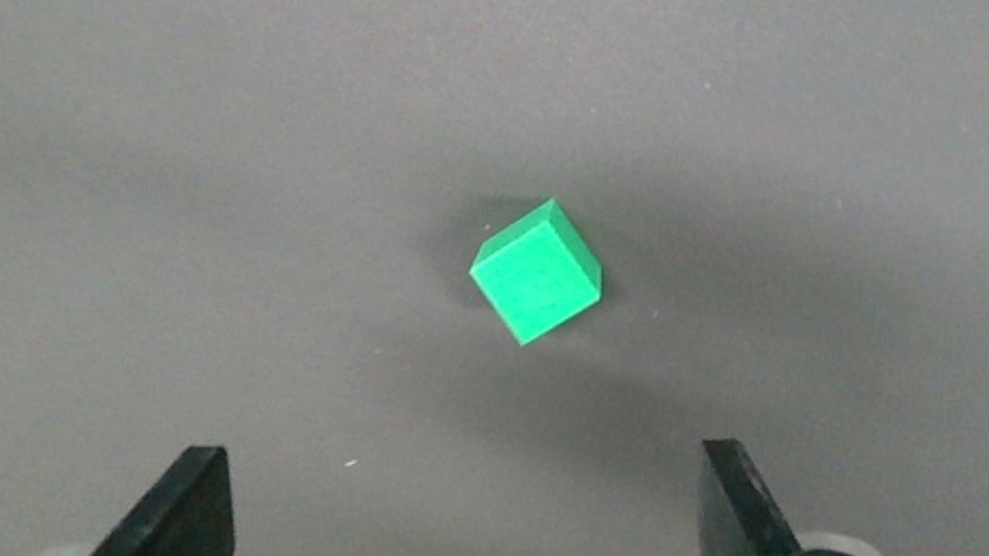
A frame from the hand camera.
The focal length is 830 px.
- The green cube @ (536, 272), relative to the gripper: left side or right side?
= right
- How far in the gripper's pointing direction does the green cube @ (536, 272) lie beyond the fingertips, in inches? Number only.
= 5.5
